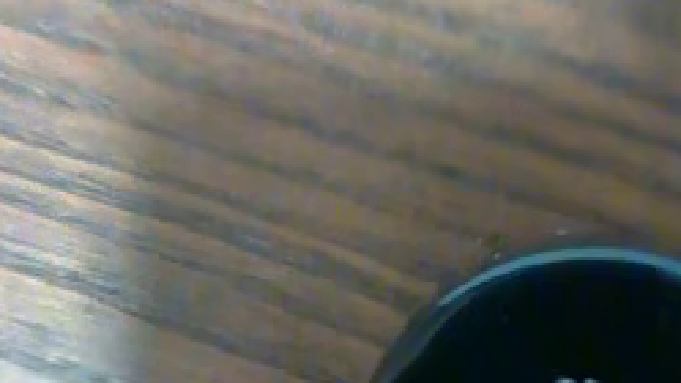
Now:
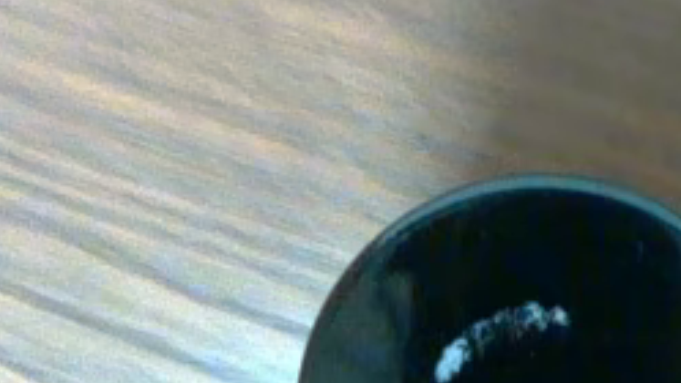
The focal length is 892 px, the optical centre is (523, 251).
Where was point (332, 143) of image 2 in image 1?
[92, 30]
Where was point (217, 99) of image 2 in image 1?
out of view
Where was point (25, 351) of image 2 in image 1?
out of view
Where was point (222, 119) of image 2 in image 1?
out of view
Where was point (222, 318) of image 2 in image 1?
out of view
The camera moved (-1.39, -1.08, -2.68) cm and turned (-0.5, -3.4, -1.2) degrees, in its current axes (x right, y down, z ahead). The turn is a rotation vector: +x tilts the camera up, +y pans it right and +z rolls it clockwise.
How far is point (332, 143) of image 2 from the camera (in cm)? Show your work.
Same point in image 1: (92, 30)
Lens distortion: small
With the camera's turn undone = (92, 30) rotated by (0.5, 3.4, 1.2) degrees = (159, 19)
Disparity in x = 159 - 332 = -173 px
Pixels from centre = 159 - 523 = -364 px
Depth = (focal length * move right - pixels from centre * move ahead) / disparity = (892 * (-1.39) - (-364) * (-2.68)) / (-173) = (-1239.88 - 975.52) / (-173) = -2215.4 / (-173) = 12.8 cm
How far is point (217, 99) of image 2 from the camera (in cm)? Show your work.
Same point in image 1: out of view, so can't triangulate
Depth by eye ≈ 12.8 cm
